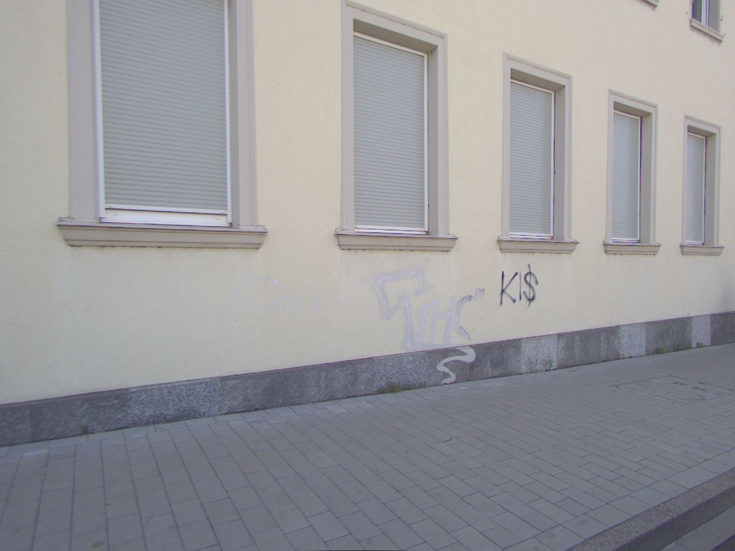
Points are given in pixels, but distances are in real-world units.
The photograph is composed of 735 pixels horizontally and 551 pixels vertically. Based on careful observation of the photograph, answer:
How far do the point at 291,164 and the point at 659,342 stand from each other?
743 centimetres

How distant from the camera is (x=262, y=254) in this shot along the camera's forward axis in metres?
4.29

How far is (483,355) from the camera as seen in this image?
5.82 metres

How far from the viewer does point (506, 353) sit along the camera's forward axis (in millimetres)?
6043

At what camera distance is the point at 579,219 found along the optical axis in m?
6.90

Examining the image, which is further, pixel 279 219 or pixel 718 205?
pixel 718 205

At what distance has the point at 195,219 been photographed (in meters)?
4.18

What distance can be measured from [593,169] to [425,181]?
3.22 m

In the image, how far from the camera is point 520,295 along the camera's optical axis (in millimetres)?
6223

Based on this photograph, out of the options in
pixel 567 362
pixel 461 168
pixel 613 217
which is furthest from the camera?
pixel 613 217

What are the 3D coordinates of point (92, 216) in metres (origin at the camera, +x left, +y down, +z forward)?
(2.29, -0.47, 3.73)

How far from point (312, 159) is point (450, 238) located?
1.94 m

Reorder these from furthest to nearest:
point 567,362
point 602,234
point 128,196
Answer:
point 602,234 → point 567,362 → point 128,196

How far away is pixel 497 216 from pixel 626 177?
140 inches

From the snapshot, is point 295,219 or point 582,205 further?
point 582,205

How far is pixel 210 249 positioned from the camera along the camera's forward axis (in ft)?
13.3

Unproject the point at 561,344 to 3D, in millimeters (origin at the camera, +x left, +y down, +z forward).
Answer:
(-2859, 976, 6699)

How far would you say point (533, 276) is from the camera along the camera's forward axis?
6351 mm

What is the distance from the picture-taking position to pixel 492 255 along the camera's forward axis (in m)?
5.93

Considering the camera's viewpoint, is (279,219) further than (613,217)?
No

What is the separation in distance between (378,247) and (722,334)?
890cm

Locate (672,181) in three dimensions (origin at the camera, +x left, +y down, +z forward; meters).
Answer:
(-5.61, -1.67, 8.40)

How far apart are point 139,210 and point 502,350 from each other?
15.0ft
